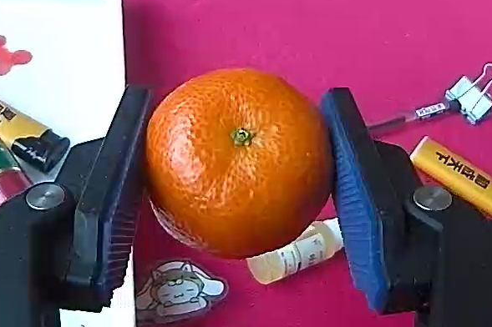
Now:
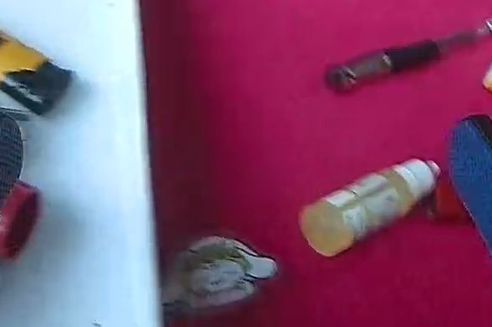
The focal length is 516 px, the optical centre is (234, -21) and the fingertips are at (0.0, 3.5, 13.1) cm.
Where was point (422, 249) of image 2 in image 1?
[342, 284]
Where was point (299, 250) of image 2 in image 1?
[243, 277]
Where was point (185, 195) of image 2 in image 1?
[157, 232]
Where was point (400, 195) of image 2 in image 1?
[325, 241]
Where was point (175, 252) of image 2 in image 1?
[147, 272]
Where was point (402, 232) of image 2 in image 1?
[327, 270]
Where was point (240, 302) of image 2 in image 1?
[196, 312]
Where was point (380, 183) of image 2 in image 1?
[310, 230]
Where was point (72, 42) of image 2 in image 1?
[68, 117]
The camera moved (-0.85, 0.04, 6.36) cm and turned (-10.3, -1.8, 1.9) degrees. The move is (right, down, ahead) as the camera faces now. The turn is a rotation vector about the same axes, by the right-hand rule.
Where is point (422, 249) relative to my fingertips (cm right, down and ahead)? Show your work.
In image 1: (342, 284)
Lens distortion: too large to triangulate
Depth by eye ≈ 17.5 cm
Right of the camera ≈ 7.5 cm
Down from the camera ≈ 10.8 cm
From the fingertips = (right, down, depth) − fingertips = (7.5, 10.8, 17.5) − (0.0, 3.5, 13.1) = (7.5, 7.3, 4.4) cm
Is that point where the fingertips would close? no
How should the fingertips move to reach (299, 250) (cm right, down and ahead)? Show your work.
In image 1: (243, 277)
Lens distortion: too large to triangulate
Depth by eye ≈ 17.3 cm
Right of the camera ≈ 2.4 cm
Down from the camera ≈ 10.2 cm
From the fingertips = (right, down, depth) − fingertips = (2.4, 10.2, 17.3) − (0.0, 3.5, 13.1) = (2.4, 6.7, 4.2) cm
Is that point where the fingertips would close? no
